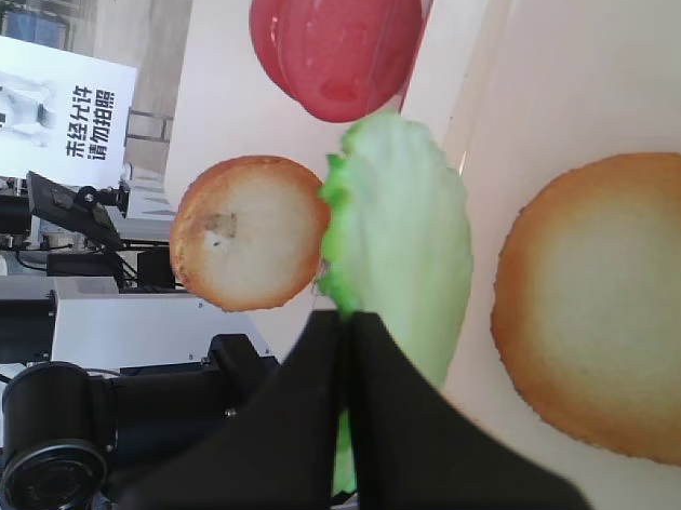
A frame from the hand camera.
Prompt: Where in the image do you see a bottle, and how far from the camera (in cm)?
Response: I can't find the bottle in this picture.

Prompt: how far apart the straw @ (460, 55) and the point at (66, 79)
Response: I can't tell, because I don't see any straw.

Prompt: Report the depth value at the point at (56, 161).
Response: The distance between the lens and the point at (56, 161) is 237.1 centimetres.

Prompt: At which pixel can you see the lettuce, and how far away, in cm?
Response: (402, 227), 15.5 centimetres

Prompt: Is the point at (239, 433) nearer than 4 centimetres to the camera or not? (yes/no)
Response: no

